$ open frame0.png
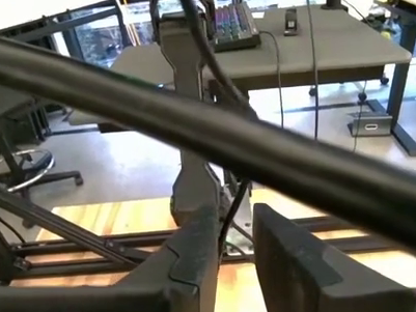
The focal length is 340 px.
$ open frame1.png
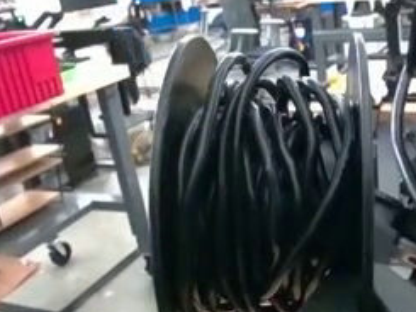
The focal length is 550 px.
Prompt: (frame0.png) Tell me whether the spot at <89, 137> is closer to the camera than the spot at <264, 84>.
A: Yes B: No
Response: B

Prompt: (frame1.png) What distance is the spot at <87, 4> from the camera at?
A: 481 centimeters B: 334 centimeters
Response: A

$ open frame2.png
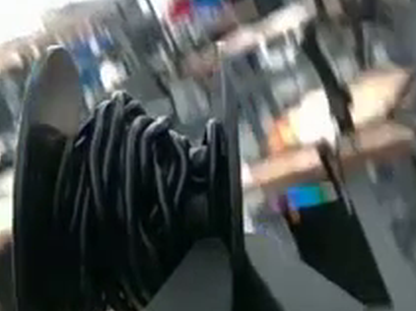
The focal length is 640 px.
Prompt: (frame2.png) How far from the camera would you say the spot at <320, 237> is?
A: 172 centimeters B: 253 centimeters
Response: B

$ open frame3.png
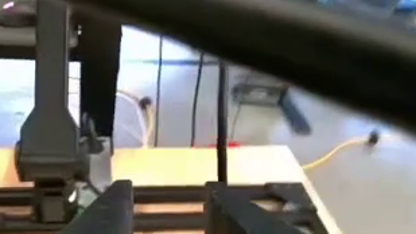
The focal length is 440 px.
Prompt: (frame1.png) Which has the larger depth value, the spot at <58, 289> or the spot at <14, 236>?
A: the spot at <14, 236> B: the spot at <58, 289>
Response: B

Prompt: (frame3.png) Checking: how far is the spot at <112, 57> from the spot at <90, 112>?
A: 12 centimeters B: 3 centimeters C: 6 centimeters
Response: A

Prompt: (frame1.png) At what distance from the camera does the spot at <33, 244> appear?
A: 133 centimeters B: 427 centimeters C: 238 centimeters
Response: C

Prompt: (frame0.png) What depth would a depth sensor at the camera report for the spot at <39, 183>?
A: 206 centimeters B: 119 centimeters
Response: A

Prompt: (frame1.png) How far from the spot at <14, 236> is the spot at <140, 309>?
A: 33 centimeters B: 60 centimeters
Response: B

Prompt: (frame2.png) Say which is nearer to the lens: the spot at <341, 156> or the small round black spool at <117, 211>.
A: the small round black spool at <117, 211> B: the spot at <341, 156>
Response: A

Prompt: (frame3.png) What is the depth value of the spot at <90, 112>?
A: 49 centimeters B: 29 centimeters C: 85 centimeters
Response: C

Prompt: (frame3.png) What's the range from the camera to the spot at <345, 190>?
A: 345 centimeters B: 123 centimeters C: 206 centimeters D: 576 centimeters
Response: C

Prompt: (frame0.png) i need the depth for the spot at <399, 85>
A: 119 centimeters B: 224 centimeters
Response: B

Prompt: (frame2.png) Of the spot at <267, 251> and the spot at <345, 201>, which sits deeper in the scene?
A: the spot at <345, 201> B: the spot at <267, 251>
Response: A

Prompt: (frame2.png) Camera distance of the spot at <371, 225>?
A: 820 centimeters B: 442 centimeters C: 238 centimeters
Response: C

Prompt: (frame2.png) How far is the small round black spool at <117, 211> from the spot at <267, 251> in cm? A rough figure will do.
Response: 3 centimeters

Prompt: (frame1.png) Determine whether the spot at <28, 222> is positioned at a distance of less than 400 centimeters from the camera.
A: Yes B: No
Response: A

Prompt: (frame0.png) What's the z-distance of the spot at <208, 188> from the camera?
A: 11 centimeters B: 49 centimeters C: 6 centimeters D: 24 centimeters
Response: B

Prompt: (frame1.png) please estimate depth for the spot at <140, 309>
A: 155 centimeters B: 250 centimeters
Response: B

